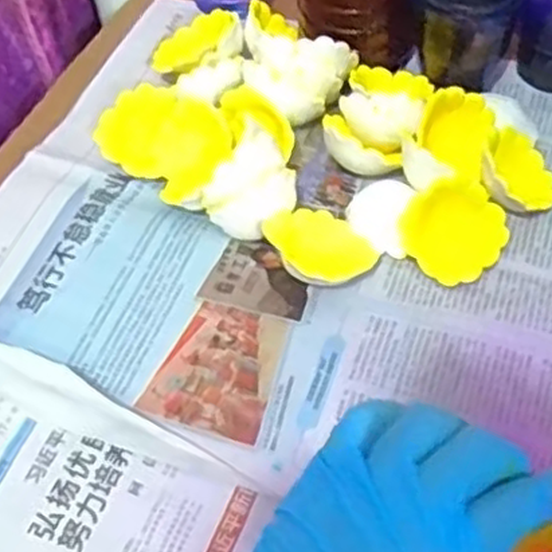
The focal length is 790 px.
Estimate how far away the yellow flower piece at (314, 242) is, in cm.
45.3
